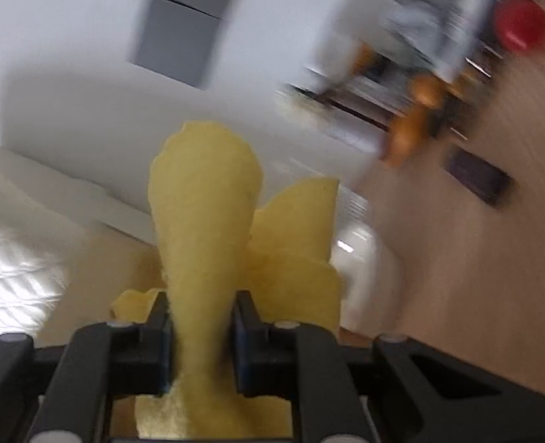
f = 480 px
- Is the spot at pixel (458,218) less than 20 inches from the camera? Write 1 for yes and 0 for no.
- 1
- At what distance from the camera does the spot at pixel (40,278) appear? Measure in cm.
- approximately 52.2 centimetres
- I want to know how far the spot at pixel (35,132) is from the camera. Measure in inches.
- approximately 21.9 inches
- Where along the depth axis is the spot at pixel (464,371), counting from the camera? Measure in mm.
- approximately 77 millimetres
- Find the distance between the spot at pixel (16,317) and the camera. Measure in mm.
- approximately 588 millimetres
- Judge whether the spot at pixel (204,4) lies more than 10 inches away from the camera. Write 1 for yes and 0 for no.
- 1
